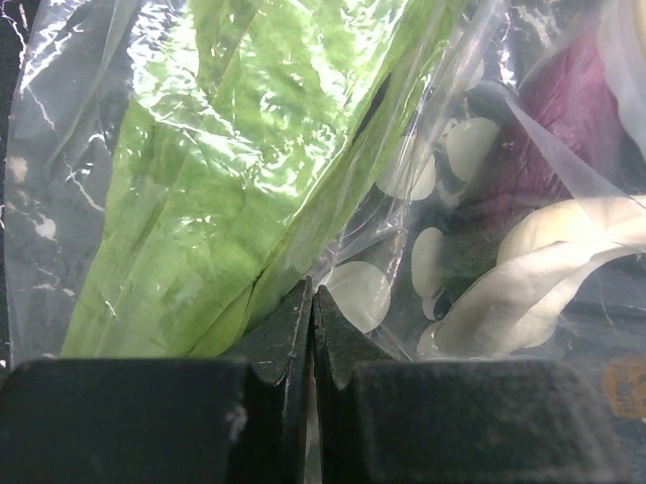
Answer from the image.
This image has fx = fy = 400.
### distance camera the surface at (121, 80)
roughly 0.14 metres

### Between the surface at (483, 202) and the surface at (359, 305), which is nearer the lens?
the surface at (359, 305)

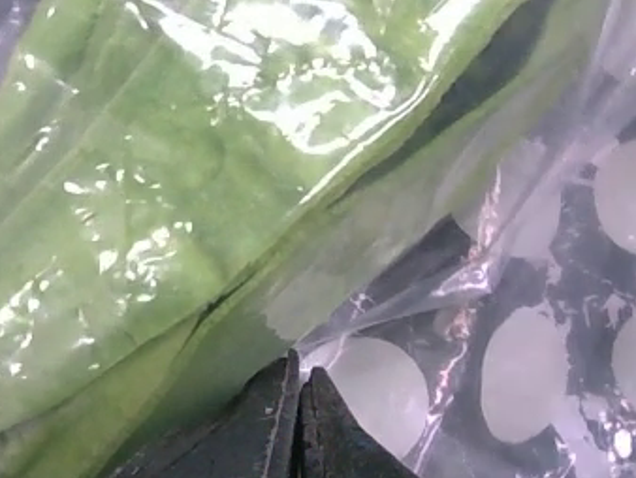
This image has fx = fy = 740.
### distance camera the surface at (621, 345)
roughly 0.18 metres

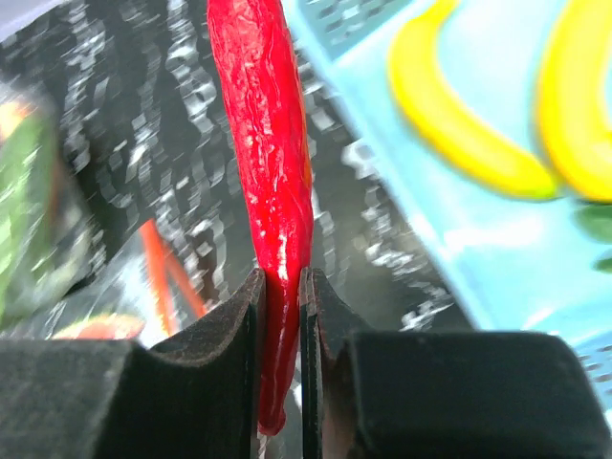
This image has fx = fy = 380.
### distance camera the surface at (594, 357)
roughly 0.24 metres

